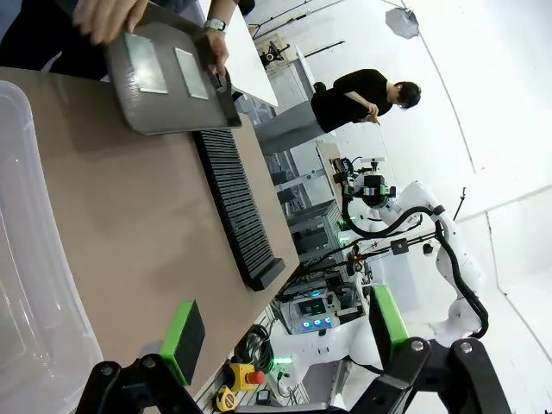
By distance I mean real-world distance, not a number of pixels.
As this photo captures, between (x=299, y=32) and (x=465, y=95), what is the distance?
2.595m

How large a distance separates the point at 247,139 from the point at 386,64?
3.770 meters

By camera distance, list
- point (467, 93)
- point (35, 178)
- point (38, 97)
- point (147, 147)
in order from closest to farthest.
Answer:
1. point (35, 178)
2. point (38, 97)
3. point (147, 147)
4. point (467, 93)

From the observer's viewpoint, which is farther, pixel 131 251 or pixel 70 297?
pixel 131 251

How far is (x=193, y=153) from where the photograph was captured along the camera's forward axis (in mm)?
717

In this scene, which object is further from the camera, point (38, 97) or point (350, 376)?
point (350, 376)

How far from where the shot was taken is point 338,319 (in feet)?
9.503

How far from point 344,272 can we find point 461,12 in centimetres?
408.8

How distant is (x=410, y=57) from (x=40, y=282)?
15.337ft

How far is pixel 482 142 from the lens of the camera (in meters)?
3.635

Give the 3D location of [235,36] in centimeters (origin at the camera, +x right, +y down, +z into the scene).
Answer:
(-21.8, -87.6, 128.5)

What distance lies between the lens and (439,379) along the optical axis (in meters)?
0.090

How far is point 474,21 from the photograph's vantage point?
3.208 meters

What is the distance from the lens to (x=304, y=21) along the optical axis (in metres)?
4.050

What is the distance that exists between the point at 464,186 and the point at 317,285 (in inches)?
105.79

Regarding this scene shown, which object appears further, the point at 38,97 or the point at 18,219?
the point at 38,97

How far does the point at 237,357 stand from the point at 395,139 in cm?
397.8

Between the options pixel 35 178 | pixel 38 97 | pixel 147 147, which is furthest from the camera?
pixel 147 147

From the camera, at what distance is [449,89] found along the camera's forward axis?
3629 mm

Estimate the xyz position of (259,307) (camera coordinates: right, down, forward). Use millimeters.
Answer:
(-61, 227, 801)

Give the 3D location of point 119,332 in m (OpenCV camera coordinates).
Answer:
(-0.236, 0.161, 0.391)

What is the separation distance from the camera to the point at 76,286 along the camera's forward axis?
0.348m

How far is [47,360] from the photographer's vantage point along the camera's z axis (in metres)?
0.268
